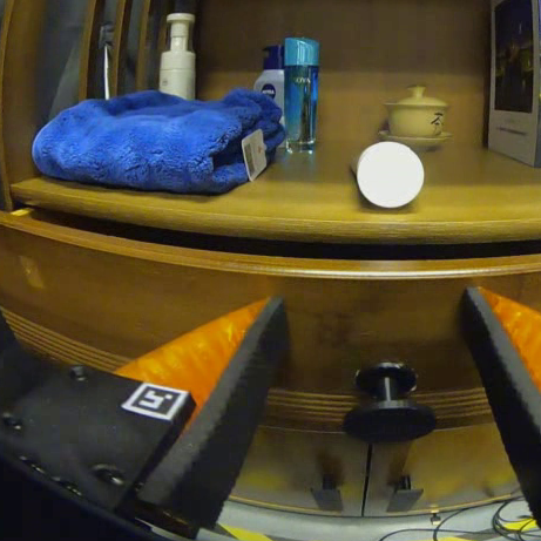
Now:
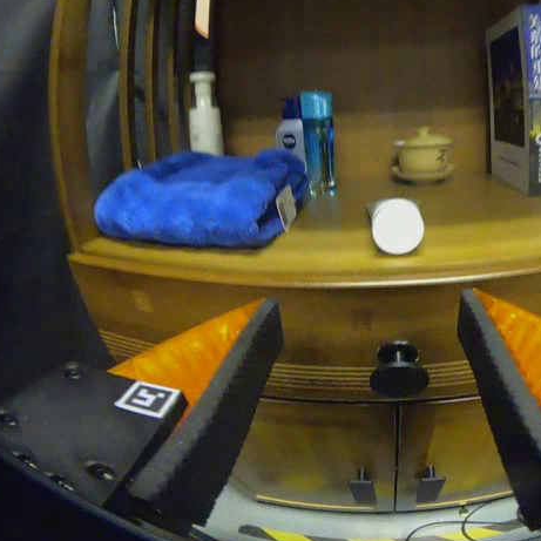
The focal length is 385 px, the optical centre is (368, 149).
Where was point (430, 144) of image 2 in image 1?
[424, 105]
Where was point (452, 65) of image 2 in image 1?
[452, 29]
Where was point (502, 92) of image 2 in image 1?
[507, 56]
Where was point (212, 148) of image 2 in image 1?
[182, 92]
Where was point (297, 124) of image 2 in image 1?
[278, 74]
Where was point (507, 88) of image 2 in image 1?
[513, 51]
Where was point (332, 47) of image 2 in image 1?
[325, 3]
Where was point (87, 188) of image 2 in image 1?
[31, 124]
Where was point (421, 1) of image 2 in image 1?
out of view
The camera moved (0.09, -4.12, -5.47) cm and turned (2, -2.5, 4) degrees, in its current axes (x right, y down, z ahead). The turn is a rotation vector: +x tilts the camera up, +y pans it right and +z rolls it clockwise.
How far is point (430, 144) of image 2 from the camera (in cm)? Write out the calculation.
Match in image 1: (424, 105)
Lens distortion: too large to triangulate
Depth by eye ≈ 52.2 cm
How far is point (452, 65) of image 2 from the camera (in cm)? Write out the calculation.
Match in image 1: (452, 29)
Lens distortion: too large to triangulate
Depth by eye ≈ 61.4 cm
